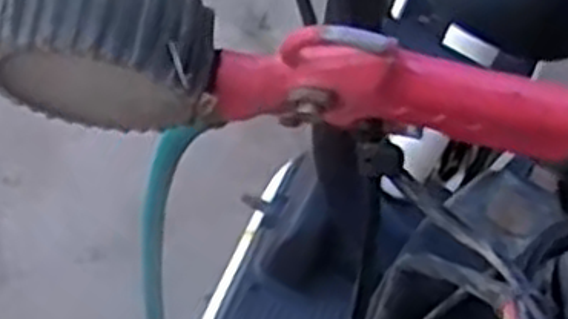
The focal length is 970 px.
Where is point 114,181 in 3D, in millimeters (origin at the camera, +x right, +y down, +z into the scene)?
(-255, 34, 1454)

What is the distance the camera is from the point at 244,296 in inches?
39.10

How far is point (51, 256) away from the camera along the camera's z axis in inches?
55.72

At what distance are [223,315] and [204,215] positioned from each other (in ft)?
1.599

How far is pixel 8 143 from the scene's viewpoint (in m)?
1.511

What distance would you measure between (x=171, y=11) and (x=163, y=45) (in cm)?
1.1

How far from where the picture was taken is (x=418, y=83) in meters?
0.298

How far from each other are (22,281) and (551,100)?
1.204 metres

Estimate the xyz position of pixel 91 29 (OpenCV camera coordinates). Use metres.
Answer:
(-0.055, -0.037, 0.281)

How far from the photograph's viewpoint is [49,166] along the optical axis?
4.762 feet

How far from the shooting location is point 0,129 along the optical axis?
153.9 cm

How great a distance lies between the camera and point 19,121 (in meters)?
1.533

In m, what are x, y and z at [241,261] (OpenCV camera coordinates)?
(-0.044, 0.107, 1.015)

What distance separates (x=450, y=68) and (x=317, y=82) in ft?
0.133

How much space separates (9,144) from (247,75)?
1.262 metres

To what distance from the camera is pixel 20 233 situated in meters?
1.413

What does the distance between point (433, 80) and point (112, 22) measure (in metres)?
0.097

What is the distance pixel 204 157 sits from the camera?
1.453 m
